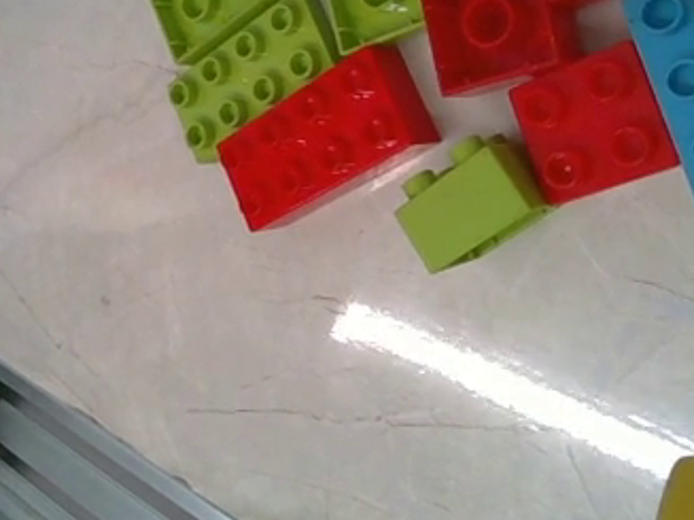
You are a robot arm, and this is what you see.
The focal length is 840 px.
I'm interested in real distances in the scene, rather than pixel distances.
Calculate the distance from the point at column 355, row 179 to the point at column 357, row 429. distance from the point at column 355, row 179 to the point at column 357, row 429 is roughly 8.4 centimeters
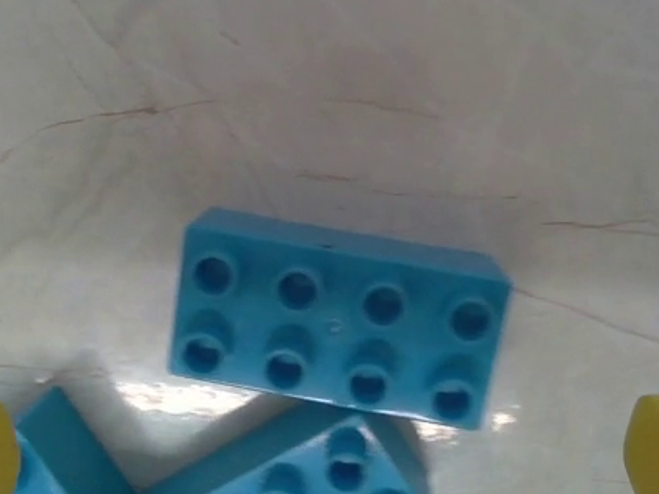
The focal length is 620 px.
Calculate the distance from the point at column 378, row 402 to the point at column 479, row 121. distance from the point at column 378, row 402 to the point at column 479, row 121 is roughly 6.1 centimeters
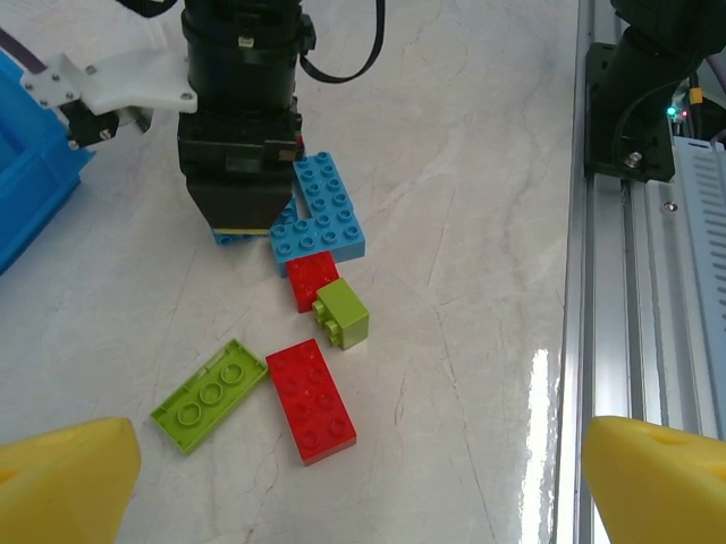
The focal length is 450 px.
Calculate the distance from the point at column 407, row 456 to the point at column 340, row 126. distance from the point at column 407, row 456 to the point at column 340, row 126 is roughly 29.1 centimeters
